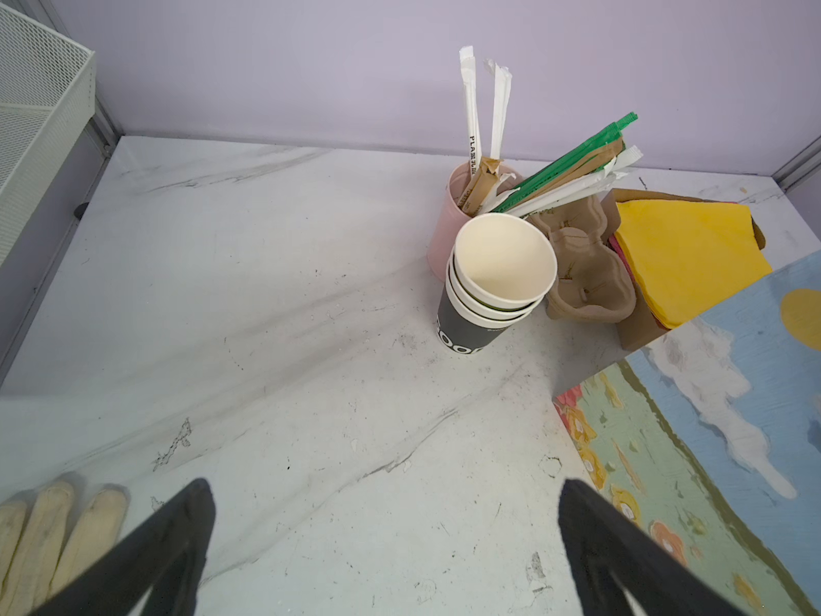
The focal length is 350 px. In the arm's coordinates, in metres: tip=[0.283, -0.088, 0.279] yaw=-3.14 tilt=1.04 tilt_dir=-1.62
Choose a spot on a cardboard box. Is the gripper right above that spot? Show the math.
Cardboard box: pixel (641, 328)
Going straight down, the gripper lands at: (359, 530)
Offset right in the image ≈ 0.322 m
Offset up in the image ≈ 0.187 m
Image right, in the arm's axes = (cos(yaw), sin(yaw)) = (cos(-3.14), sin(-3.14)) = (-1.000, -0.002)
Image up, in the arm's axes = (-sin(yaw), cos(yaw)) = (0.002, -1.000)
Move = offset right * image right + offset up * image up = 0.322 * (-1.000, -0.002) + 0.187 * (0.002, -1.000) = (-0.322, -0.188) m
Target = tip + move = (0.283, -0.088) + (-0.322, -0.188) = (-0.039, -0.276) m
Distance to move = sqrt((-0.322)^2 + (-0.188)^2) = 0.373 m
Lined up (within 0.02 m)? 0.373 >= 0.02, so no
